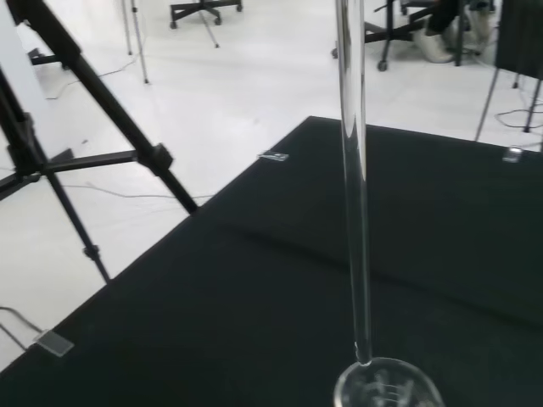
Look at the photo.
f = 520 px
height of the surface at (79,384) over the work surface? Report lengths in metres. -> Its height is 0.000 metres.
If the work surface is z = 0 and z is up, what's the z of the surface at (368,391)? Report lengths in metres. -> It's 0.071 metres up.
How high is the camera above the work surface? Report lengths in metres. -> The camera is at 0.407 metres.
